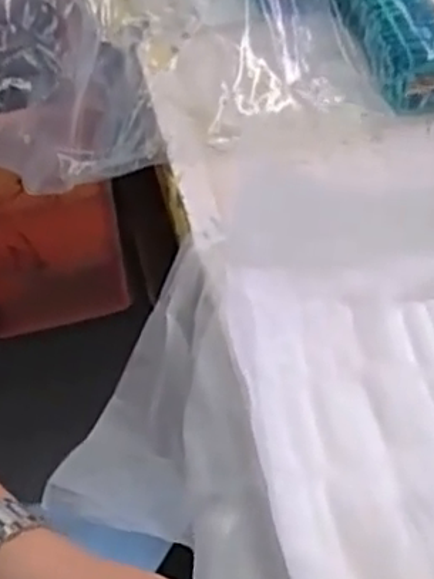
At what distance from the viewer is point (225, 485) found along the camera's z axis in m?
0.392

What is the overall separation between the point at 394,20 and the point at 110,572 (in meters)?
0.408

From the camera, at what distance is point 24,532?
301 mm

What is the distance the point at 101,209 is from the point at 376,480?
0.813 metres

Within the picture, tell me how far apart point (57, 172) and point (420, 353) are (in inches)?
10.13

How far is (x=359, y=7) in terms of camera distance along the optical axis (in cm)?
55.0

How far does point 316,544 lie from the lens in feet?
1.199

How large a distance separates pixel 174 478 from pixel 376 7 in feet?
1.097

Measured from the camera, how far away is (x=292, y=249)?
450 millimetres

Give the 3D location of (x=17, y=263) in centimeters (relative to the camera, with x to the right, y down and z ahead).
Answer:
(-28.5, -3.5, 118.2)

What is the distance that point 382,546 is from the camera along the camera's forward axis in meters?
0.367

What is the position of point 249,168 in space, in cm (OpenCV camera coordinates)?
(2.0, -7.3, 50.4)

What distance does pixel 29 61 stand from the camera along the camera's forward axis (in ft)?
1.640

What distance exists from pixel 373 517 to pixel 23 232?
859 mm

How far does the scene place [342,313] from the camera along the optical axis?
0.441 metres

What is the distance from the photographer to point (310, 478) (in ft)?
1.265

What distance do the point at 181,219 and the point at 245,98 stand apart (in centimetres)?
8.8

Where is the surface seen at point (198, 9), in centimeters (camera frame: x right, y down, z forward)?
(-1.3, -19.3, 57.9)
